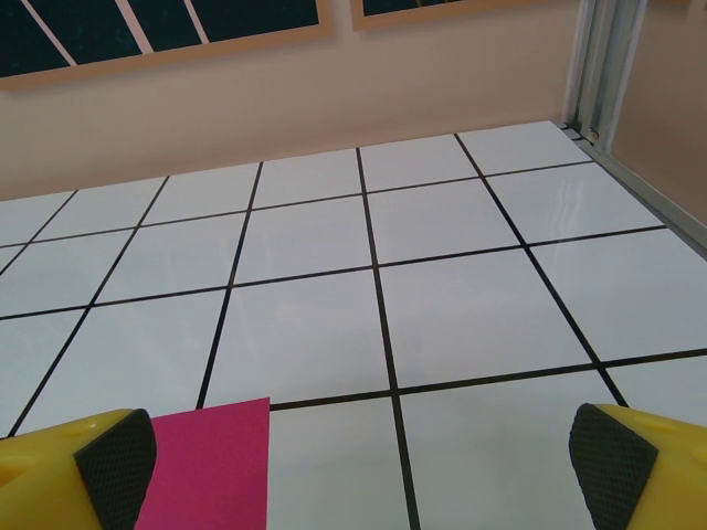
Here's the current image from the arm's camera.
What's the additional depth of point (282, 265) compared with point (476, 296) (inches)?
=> 1.9
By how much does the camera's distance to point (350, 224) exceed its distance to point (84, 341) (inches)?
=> 2.6
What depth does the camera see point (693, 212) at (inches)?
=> 12.2
